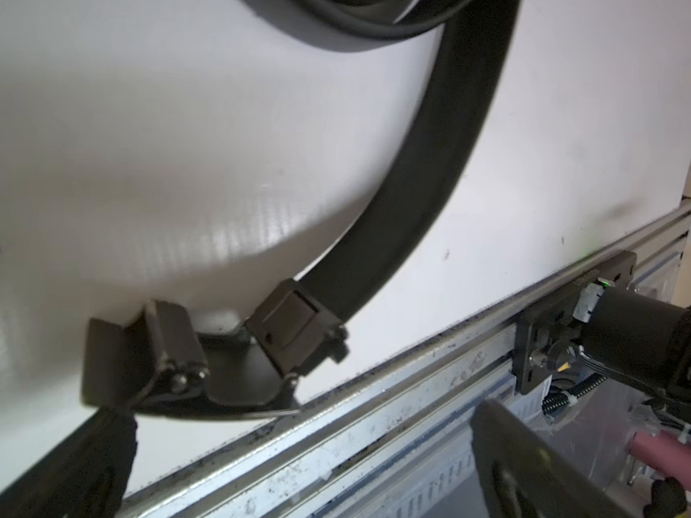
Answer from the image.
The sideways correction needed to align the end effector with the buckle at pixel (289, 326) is 0.6 centimeters left.
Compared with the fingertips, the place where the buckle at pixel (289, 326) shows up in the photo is higher.
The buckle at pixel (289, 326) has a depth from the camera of 12.8 centimeters.
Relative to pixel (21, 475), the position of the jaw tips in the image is higher.
